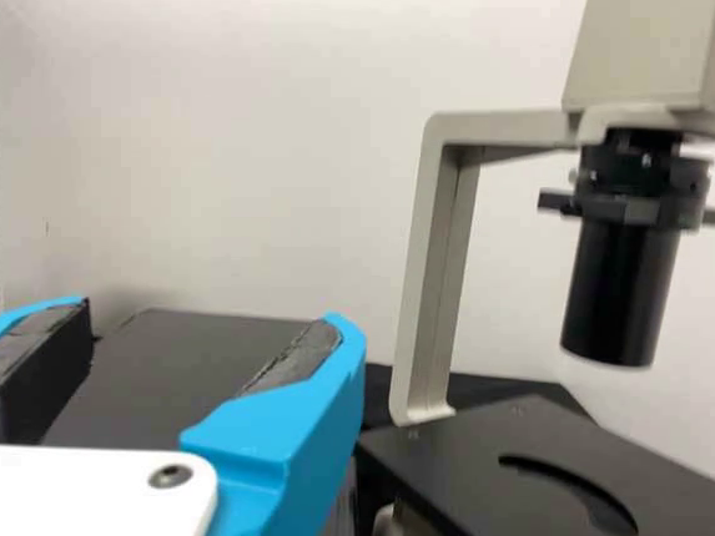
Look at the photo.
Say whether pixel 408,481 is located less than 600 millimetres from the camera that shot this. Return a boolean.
True

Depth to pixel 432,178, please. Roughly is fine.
15 inches

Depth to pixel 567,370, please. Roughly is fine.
41 inches

